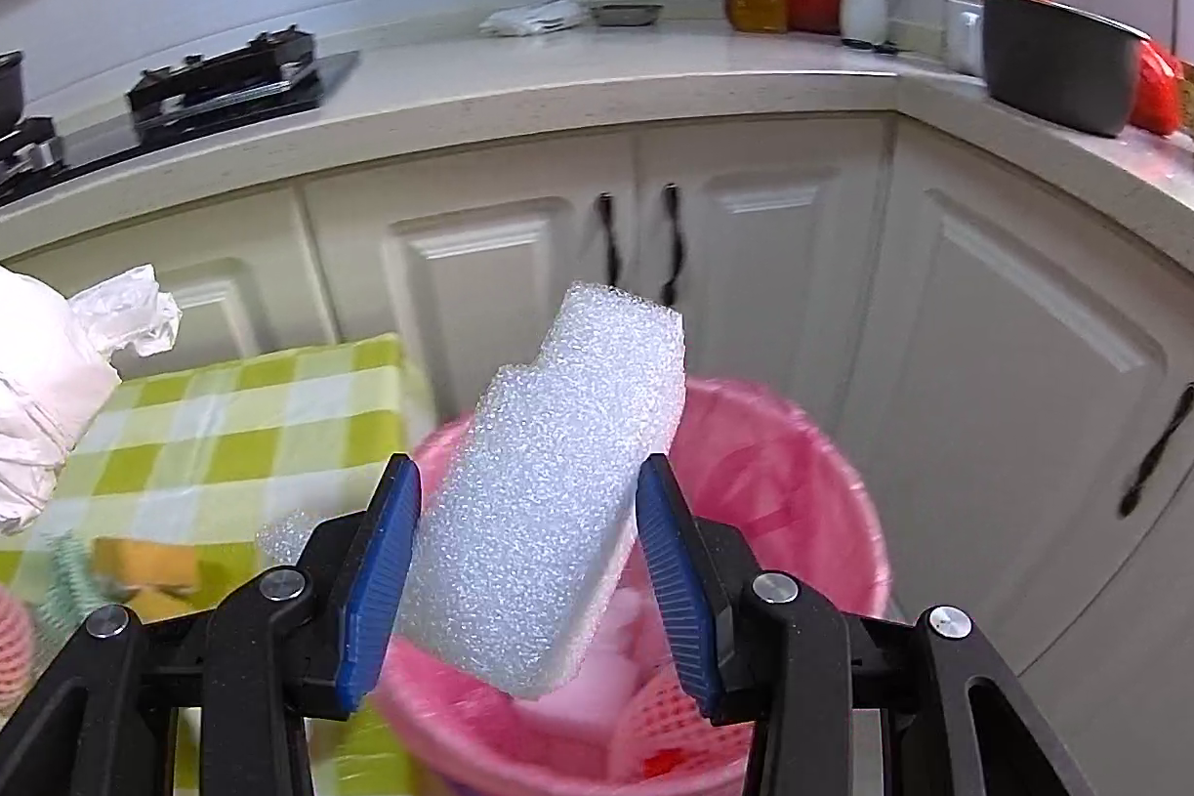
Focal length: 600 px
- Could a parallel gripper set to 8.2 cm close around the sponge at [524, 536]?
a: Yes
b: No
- a
